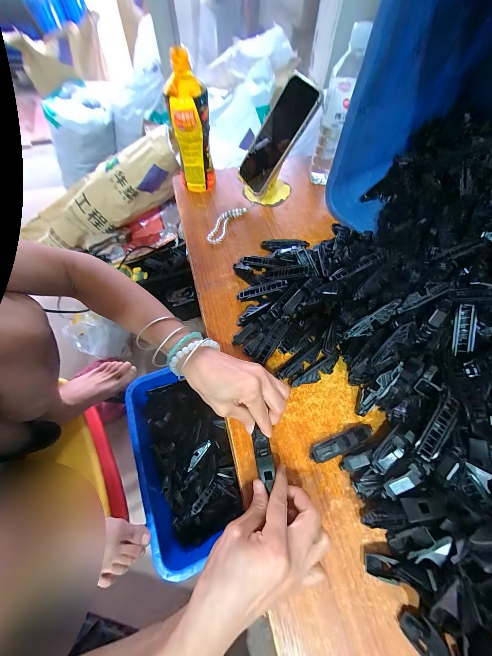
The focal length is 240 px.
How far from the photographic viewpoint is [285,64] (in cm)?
107.8

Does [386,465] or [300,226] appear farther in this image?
[300,226]

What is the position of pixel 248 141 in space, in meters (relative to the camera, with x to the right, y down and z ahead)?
(0.007, -0.608, 0.789)

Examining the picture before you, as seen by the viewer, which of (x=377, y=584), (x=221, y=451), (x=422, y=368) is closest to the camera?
(x=377, y=584)

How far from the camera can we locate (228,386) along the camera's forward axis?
0.789 ft

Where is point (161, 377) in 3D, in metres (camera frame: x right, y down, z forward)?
(-0.231, 0.136, 0.665)

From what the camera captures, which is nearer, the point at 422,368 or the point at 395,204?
the point at 422,368

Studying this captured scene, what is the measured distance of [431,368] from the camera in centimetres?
30.0

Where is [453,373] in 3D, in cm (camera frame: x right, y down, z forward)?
(24.6, 5.4, 28.7)

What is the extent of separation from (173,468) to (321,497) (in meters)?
0.43

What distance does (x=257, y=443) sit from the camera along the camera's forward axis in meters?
0.28

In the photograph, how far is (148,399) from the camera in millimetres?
652

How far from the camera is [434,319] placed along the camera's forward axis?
0.956 ft

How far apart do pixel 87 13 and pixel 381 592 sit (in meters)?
1.84

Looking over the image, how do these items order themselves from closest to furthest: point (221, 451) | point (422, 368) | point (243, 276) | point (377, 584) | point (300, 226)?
point (377, 584) < point (422, 368) < point (243, 276) < point (300, 226) < point (221, 451)

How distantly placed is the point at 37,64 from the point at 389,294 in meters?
1.73

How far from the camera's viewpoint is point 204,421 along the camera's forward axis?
2.118 feet

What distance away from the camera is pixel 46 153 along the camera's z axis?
5.061 feet

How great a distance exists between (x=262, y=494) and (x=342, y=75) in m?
0.63

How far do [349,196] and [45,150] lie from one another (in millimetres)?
2015

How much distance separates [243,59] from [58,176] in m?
1.36

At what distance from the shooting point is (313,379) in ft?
1.03

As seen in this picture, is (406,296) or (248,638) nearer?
(406,296)
